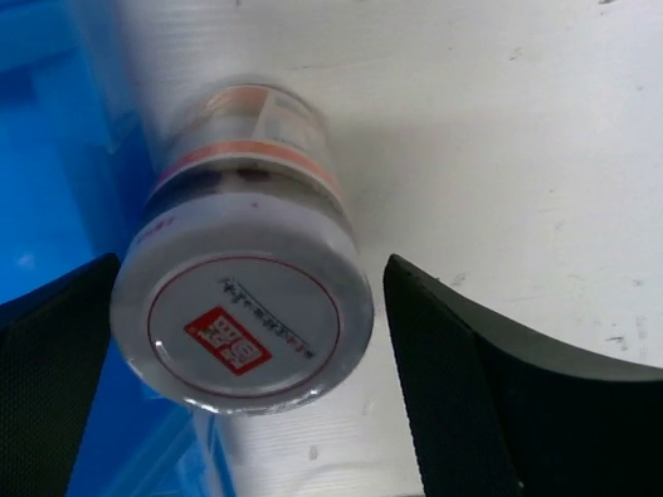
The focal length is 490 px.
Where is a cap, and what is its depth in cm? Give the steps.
Location: (242, 312)
Opposite edges: (112, 303), (371, 303)
Apparent size = 371 - 112 = 259 px
Actual size ≈ 5.9 cm
Distance from the camera = focal length × actual size / apparent size = 490 × 5.9 / 259 = 11.2 cm
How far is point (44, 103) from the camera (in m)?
0.125
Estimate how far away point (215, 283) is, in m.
0.106
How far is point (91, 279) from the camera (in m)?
0.128
